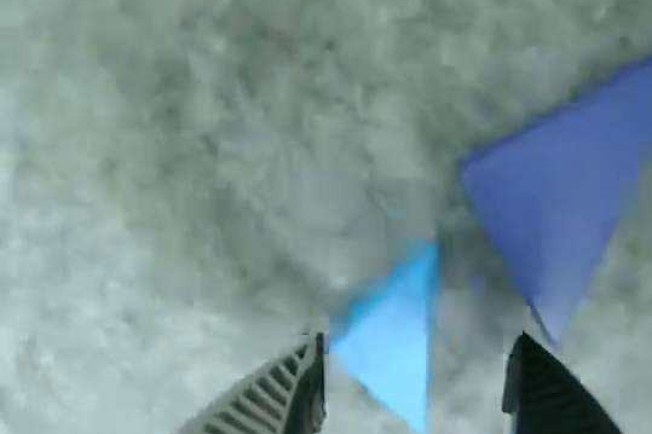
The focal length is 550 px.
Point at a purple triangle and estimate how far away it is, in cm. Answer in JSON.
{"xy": [569, 198], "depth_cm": 11.6}
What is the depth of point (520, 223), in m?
0.117
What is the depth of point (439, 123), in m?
0.109
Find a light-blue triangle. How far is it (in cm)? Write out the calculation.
Position in the image: (390, 341)
Edges: (330, 330), (428, 337)
Span in the image = √((428 − 330)² + (337 − 330)²) = 98 px
Physical span ≈ 2.3 cm
Depth = focal length × physical span / span in the image = 550 × 2.3 / 98 = 12.9 cm
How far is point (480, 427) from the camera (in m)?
0.144
